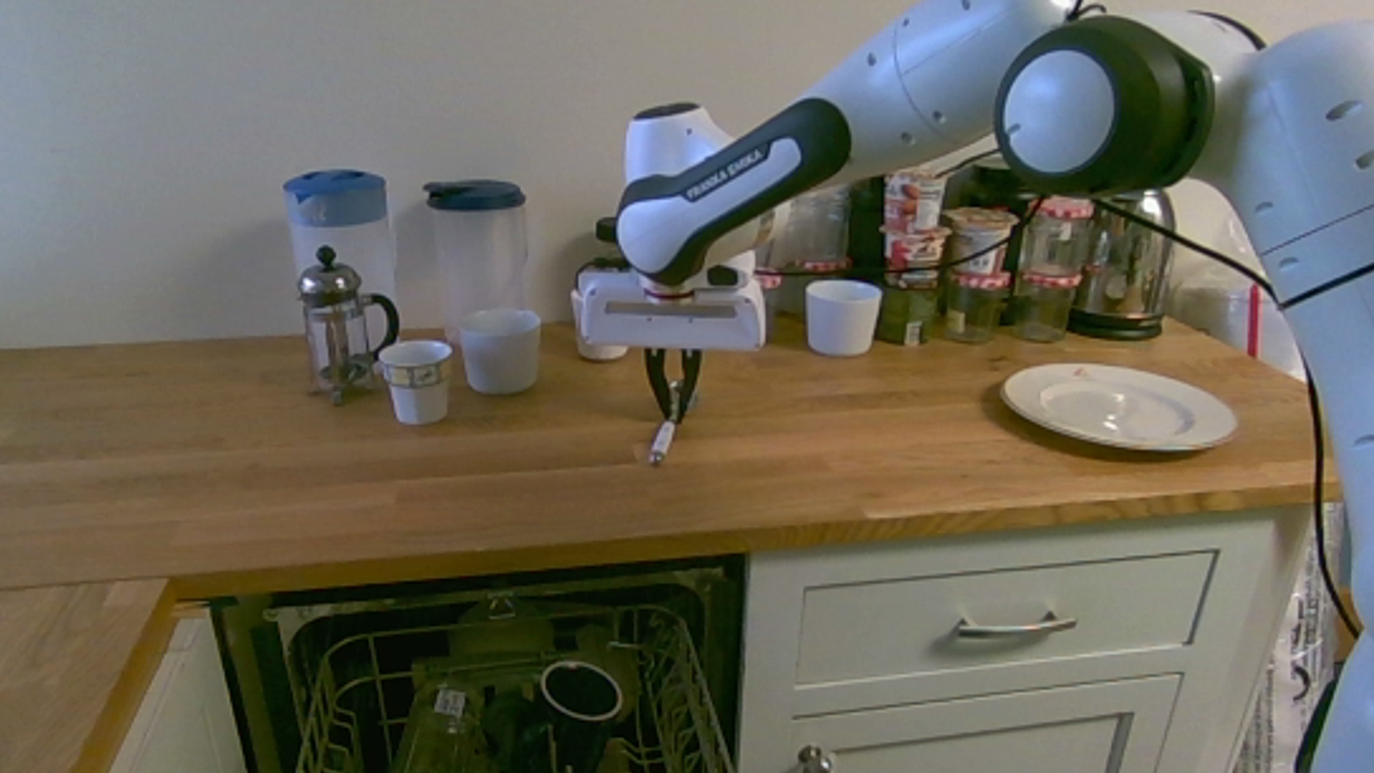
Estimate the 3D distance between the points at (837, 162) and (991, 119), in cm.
11.1
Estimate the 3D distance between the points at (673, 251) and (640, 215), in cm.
4.3
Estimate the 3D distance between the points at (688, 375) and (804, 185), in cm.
36.8
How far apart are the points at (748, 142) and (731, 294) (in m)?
0.260
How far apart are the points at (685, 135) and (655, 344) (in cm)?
23.7
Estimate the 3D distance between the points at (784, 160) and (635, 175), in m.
0.238
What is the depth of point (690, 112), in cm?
95.7
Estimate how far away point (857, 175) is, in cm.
77.8
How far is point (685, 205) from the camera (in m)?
0.849
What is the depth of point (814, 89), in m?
0.765
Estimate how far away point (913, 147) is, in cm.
75.0
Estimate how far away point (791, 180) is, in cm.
77.9
